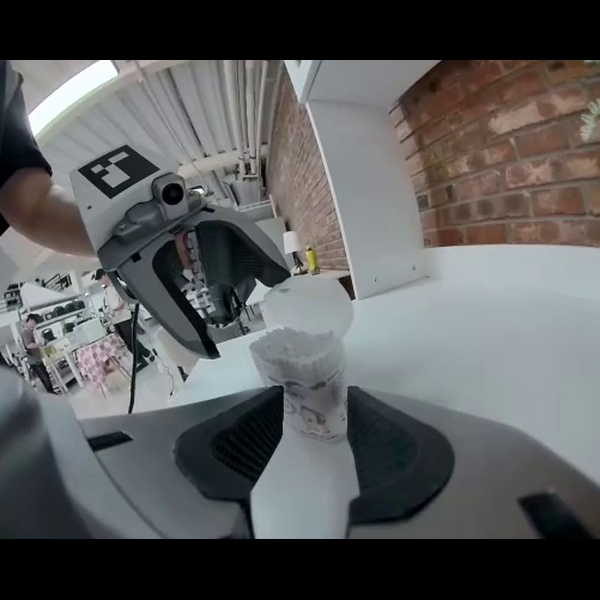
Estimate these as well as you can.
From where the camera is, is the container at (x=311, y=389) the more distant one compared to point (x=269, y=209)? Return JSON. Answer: {"answer": false}
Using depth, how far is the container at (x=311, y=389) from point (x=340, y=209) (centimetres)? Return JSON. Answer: {"answer_cm": 37.9}
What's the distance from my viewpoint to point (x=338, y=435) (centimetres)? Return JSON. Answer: {"answer_cm": 11.0}
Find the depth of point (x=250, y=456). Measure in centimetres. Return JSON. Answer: {"answer_cm": 6.9}
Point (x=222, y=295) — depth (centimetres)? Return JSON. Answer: {"answer_cm": 245.5}
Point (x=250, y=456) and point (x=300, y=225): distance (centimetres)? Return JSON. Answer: {"answer_cm": 201.9}
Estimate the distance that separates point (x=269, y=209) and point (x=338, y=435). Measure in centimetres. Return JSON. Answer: {"answer_cm": 324.0}
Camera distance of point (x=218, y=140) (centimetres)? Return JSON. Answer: {"answer_cm": 206.8}
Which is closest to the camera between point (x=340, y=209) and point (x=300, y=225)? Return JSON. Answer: {"answer": "point (x=340, y=209)"}
